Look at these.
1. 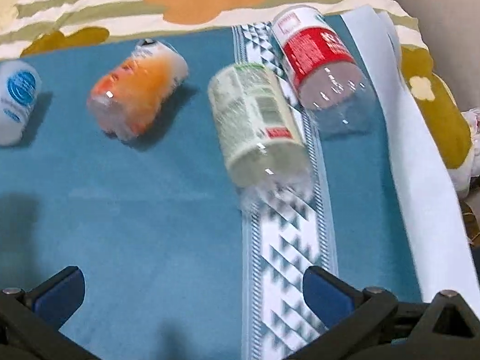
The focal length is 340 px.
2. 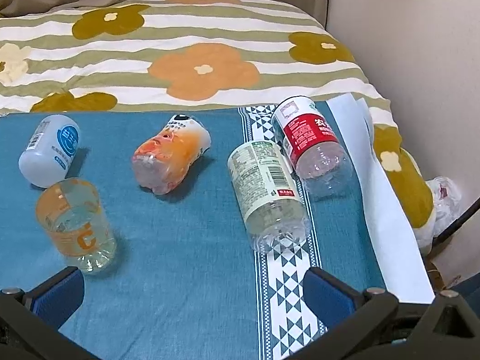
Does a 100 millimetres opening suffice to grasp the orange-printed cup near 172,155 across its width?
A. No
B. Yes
B.
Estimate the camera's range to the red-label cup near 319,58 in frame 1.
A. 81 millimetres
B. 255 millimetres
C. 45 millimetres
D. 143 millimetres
B.
